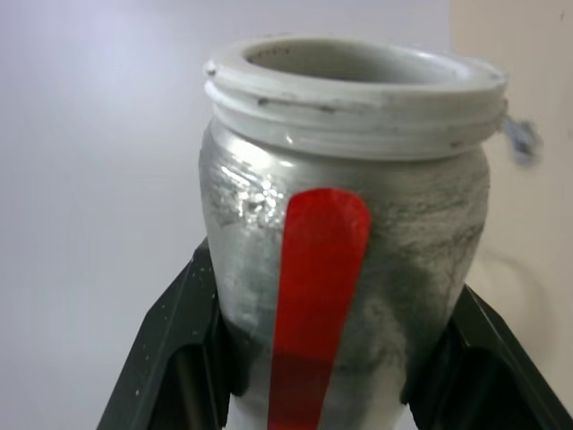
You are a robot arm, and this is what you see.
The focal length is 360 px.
distance camera to the point at (499, 344)	60 mm.
measured depth of the point at (390, 339)	58 mm.
lens-to-point at (346, 68) distance	68 mm.
viewer distance to the point at (262, 282)	55 mm.
camera range to the point at (244, 127)	54 mm.
range to the point at (389, 375)	62 mm.
